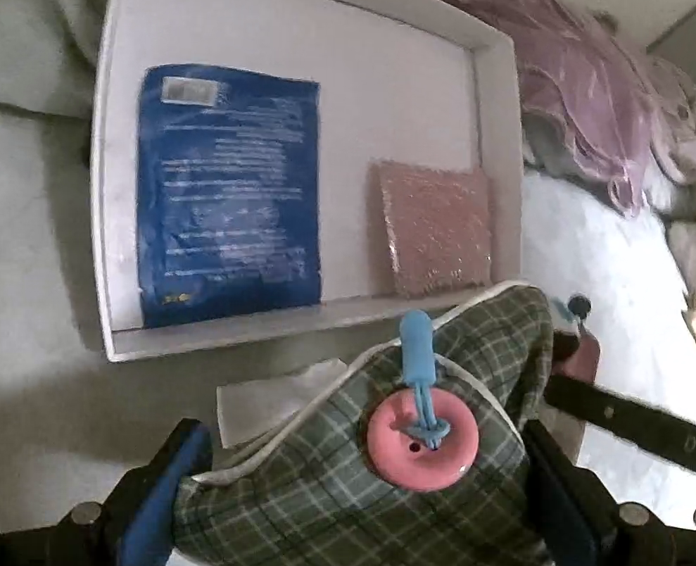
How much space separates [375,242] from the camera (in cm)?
26.0

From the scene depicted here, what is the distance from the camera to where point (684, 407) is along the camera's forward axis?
1.425ft

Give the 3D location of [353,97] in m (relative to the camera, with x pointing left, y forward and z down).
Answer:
(-0.003, 0.241, -0.111)

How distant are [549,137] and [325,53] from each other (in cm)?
25.5

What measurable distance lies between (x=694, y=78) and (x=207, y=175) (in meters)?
1.618

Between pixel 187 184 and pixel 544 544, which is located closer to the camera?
pixel 544 544

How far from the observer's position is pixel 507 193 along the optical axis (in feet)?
0.958

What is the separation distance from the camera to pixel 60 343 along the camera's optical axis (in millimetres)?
160

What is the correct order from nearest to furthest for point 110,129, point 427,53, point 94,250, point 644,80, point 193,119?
1. point 94,250
2. point 110,129
3. point 193,119
4. point 427,53
5. point 644,80

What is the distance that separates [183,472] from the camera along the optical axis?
3.55 inches

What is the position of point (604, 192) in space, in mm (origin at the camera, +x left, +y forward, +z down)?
(-397, 580, -147)

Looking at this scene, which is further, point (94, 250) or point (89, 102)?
point (89, 102)

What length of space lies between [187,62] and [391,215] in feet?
0.466

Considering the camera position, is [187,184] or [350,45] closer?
[187,184]

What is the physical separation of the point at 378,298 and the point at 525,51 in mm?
242

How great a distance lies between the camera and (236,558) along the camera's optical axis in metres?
0.077

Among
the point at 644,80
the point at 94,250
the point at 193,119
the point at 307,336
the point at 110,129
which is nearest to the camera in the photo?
the point at 94,250

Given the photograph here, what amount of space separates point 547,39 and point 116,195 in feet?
1.212

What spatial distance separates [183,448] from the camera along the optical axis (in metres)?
0.095

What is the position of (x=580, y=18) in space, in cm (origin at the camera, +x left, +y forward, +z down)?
(-49.9, 71.3, -58.7)

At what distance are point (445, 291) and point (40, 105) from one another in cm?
27.4

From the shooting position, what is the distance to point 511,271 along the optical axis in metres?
0.294

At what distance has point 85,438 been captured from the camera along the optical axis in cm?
14.8
